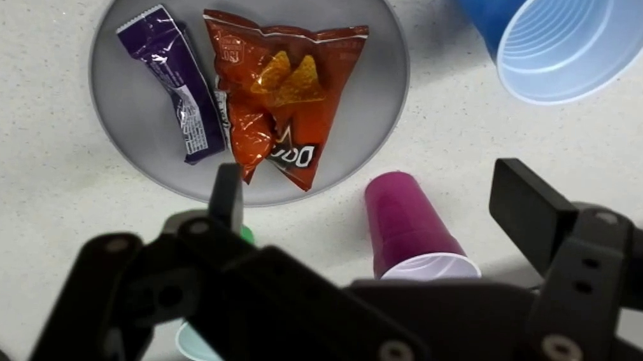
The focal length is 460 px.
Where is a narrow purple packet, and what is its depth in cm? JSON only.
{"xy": [152, 37], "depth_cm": 34.3}
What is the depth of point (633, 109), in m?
0.45
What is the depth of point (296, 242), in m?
0.54
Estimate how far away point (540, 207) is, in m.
0.13
